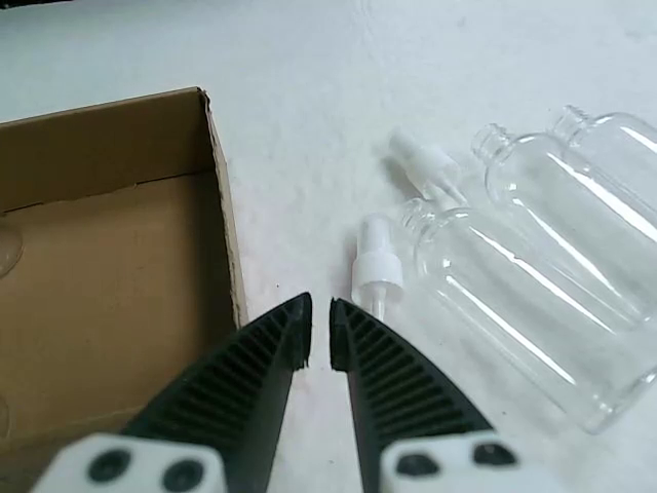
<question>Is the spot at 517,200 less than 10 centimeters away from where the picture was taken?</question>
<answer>no</answer>
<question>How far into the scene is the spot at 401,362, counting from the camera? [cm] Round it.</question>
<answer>11 centimeters</answer>
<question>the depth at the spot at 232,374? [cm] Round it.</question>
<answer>10 centimeters</answer>
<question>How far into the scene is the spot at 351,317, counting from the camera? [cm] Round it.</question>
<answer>13 centimeters</answer>
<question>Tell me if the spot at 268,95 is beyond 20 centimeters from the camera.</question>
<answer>yes</answer>
